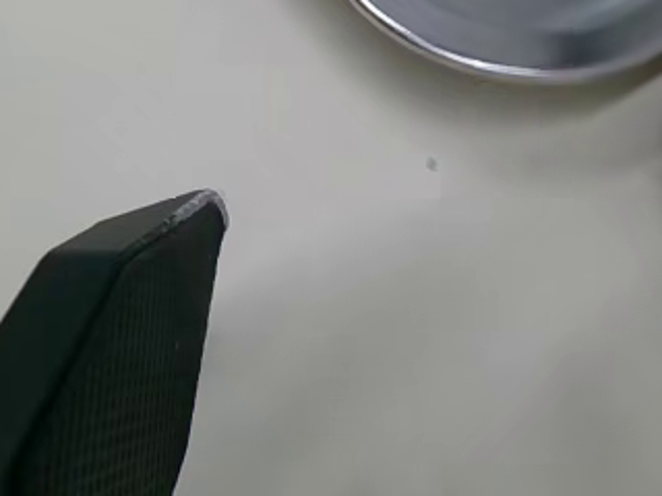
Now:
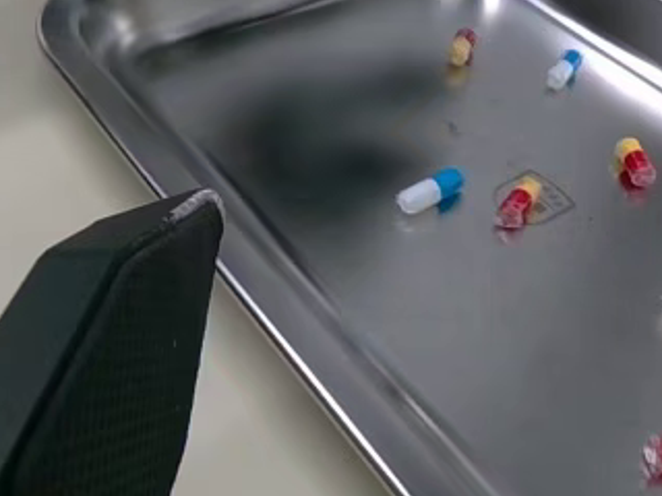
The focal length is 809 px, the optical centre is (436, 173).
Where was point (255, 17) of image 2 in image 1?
out of view
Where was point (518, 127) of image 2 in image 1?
out of view
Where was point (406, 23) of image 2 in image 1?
out of view
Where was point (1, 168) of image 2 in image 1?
out of view
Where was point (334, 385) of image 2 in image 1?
out of view
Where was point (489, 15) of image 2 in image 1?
out of view
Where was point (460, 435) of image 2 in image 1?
out of view
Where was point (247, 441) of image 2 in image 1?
out of view
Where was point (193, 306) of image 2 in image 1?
on the gripper
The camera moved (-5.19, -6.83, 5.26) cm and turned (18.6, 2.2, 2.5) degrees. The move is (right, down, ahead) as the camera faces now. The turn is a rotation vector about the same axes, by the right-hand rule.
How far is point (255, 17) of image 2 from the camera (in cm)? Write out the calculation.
Match in image 1: out of view, so can't triangulate
Estimated depth ≈ 30.0 cm
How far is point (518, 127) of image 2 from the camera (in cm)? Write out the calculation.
Match in image 1: out of view, so can't triangulate
Estimated depth ≈ 26.9 cm
